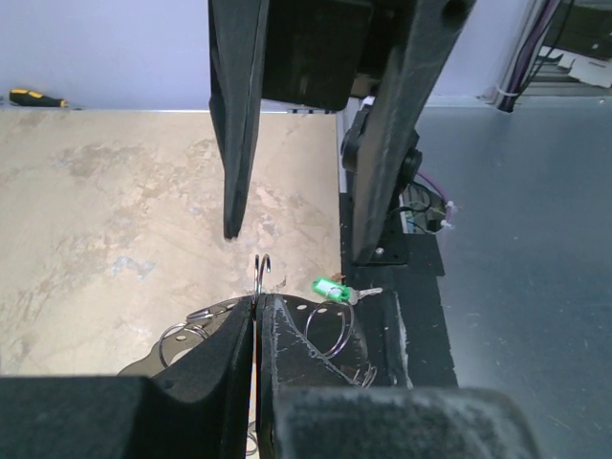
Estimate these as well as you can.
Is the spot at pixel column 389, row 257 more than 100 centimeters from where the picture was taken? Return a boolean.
False
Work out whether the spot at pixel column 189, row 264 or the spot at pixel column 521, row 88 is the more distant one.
The spot at pixel column 521, row 88, by depth.
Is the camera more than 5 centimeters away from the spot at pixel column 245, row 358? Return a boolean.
True
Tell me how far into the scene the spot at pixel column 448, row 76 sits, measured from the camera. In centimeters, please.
About 74.1 centimeters.
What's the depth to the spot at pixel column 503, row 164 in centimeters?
The camera is 65.0 centimeters from the spot at pixel column 503, row 164.
